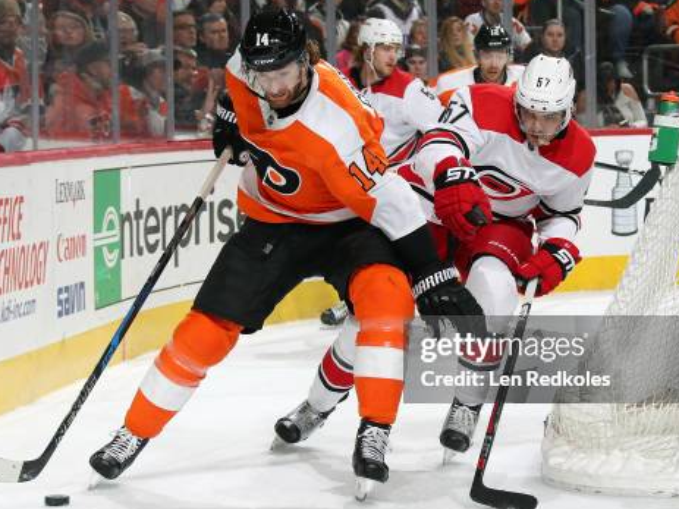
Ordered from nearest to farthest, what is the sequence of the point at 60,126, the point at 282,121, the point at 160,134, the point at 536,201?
1. the point at 282,121
2. the point at 536,201
3. the point at 60,126
4. the point at 160,134

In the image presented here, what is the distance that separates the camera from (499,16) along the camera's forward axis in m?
16.9

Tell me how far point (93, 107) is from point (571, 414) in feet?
17.0

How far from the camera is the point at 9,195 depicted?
9.81 m

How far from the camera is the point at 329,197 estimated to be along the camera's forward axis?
7.55 meters

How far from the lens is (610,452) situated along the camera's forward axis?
7.44m

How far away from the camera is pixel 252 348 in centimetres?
1276

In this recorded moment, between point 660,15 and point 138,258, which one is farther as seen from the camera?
point 660,15

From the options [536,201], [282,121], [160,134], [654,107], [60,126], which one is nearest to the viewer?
[282,121]

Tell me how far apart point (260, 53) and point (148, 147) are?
5.55 meters

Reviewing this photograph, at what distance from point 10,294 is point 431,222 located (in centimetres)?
156

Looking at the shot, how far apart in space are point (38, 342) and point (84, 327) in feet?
2.73

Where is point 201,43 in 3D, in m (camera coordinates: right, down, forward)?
(-0.65, -0.99, 14.40)

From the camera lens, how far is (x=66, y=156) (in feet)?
35.9

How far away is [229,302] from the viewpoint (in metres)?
7.40

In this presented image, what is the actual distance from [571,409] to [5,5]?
369 cm

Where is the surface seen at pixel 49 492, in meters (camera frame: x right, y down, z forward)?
(-0.72, 0.59, 7.55)

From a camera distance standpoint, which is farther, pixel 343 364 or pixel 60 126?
pixel 60 126

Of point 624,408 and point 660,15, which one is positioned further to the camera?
point 660,15

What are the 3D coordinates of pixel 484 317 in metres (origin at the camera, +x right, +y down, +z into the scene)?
(0.38, 0.16, 8.00)

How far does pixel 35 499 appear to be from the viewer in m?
7.38

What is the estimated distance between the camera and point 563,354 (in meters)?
9.66

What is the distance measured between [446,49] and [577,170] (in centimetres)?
814
